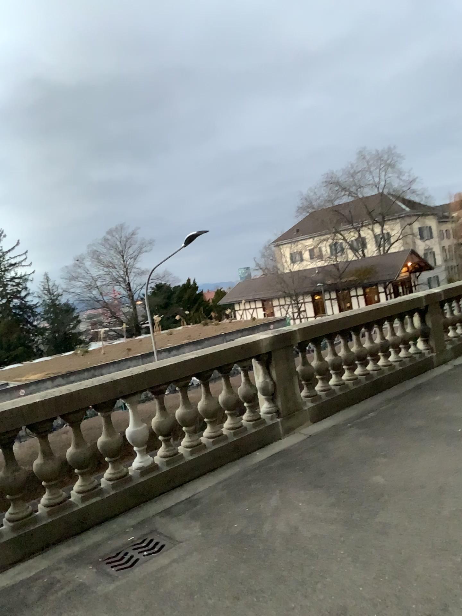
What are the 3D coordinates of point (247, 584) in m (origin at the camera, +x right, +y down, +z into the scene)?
(0.10, 1.52, 2.73)

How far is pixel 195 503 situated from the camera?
4023 millimetres

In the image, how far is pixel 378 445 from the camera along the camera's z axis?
14.7ft

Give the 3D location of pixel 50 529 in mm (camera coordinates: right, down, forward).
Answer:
(-1294, 1646, 3676)

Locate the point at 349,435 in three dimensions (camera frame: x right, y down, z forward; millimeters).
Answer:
(1142, 1288, 4887)

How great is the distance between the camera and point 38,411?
372 cm

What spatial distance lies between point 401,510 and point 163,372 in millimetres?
2176

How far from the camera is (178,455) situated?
4.54m

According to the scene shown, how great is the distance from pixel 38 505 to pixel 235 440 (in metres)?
1.91

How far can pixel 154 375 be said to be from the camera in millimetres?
4367

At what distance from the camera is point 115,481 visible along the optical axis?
13.5ft

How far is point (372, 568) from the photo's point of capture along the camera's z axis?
2650mm

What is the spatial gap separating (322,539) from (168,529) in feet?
3.85

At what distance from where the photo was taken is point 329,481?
3.89 meters

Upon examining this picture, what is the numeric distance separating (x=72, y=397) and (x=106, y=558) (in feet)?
3.84

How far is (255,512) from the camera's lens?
11.9 feet
